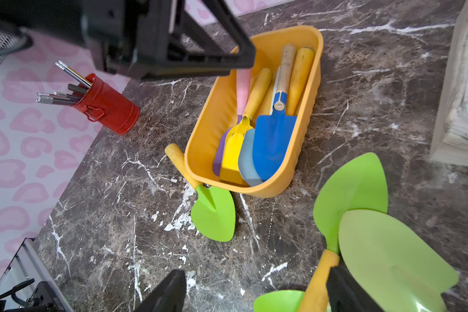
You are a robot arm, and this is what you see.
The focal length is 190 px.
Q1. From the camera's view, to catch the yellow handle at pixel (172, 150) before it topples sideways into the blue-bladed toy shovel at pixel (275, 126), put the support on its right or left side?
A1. right

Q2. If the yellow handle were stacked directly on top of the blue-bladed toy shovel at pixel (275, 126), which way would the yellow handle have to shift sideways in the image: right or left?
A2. right

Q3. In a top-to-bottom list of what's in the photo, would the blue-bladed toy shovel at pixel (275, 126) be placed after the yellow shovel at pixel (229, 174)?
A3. no

